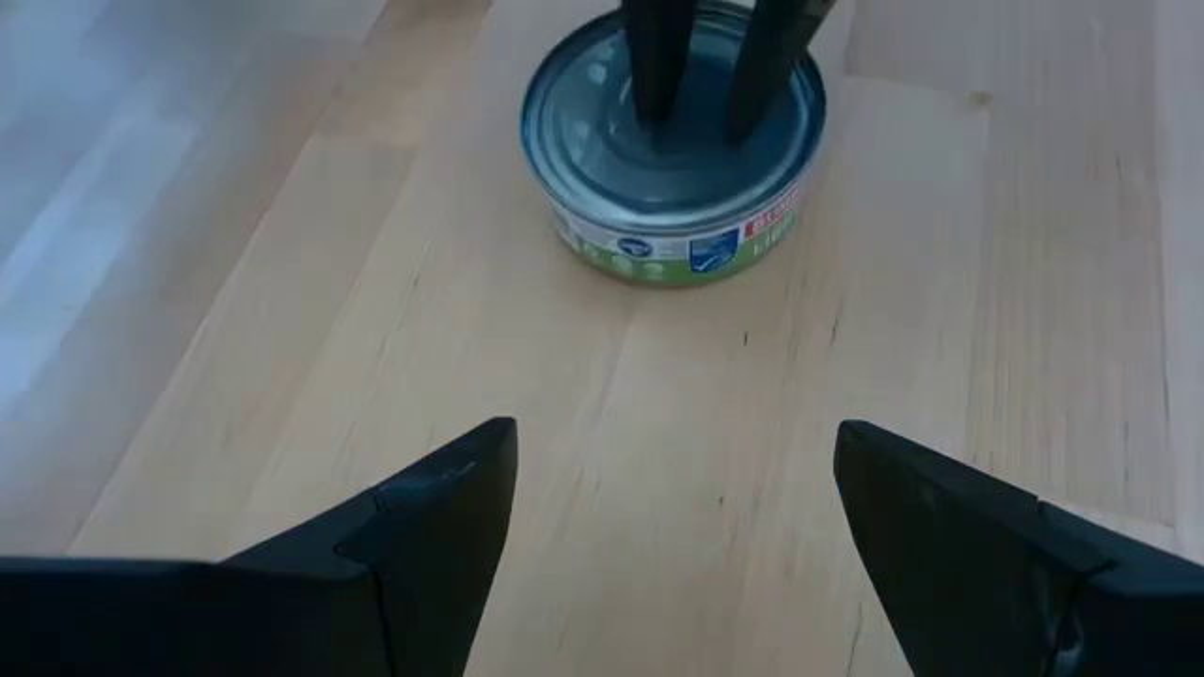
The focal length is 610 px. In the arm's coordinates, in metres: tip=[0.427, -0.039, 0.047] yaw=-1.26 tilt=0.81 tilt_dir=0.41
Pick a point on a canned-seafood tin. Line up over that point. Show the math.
Canned-seafood tin: at (674, 155)
Where the gripper would land: (668, 508)
Offset right in the image: about 0.005 m
Offset up in the image: about 0.084 m
Image right, in the arm's axes = (cos(yaw), sin(yaw)) = (cos(-1.26), sin(-1.26)) = (0.306, -0.952)
Image up, in the arm's axes = (-sin(yaw), cos(yaw)) = (0.952, 0.306)
Move = offset right * image right + offset up * image up = 0.005 * (0.306, -0.952) + 0.084 * (0.952, 0.306) = (0.081, 0.021) m
Target = tip + move = (0.427, -0.039) + (0.081, 0.021) = (0.508, -0.018) m
Length of the move = sqrt(0.081^2 + 0.021^2) = 0.084 m
Lined up before the move (within 0.02 m)? 0.084 >= 0.02, so no
